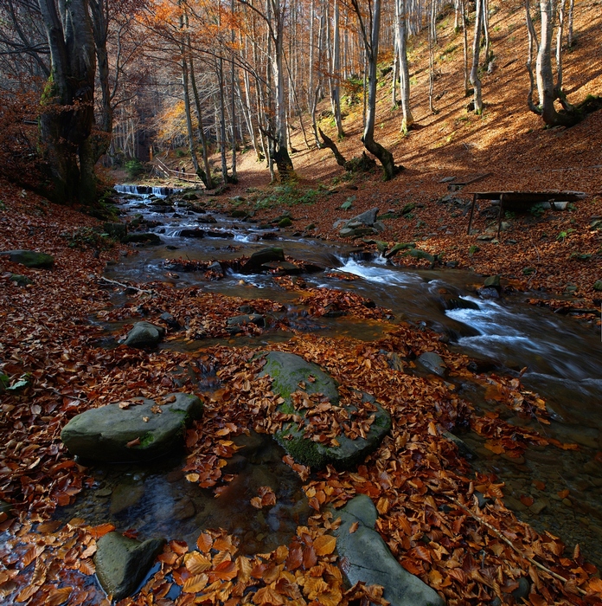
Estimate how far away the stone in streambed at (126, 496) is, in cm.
308.6
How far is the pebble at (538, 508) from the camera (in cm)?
318.8
